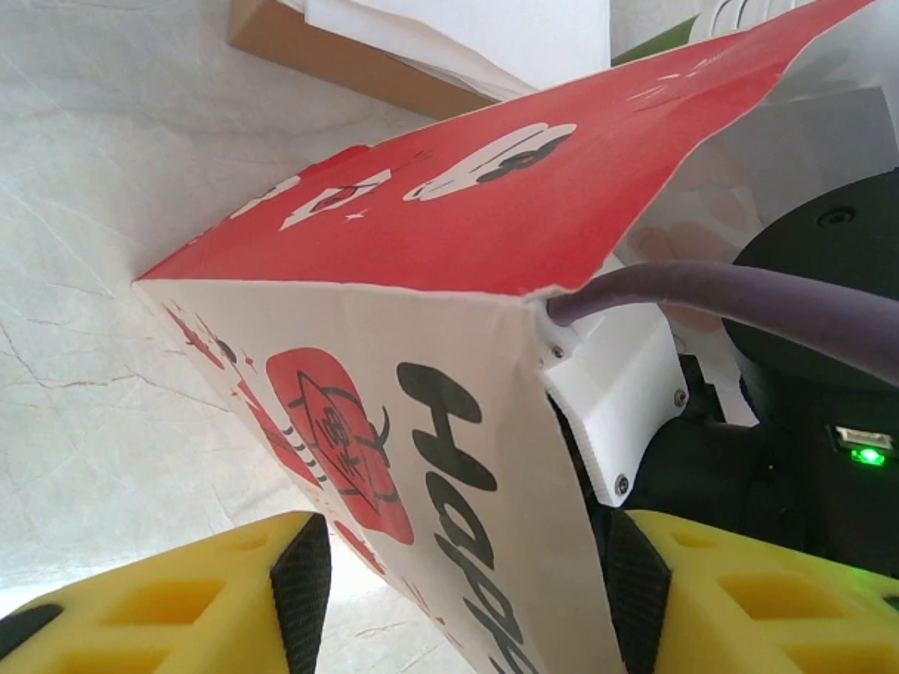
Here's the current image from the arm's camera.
fingertips to the red-and-white bag located at (444, 231)	Left 0.4 centimeters, up 4.2 centimeters, forward 3.0 centimeters
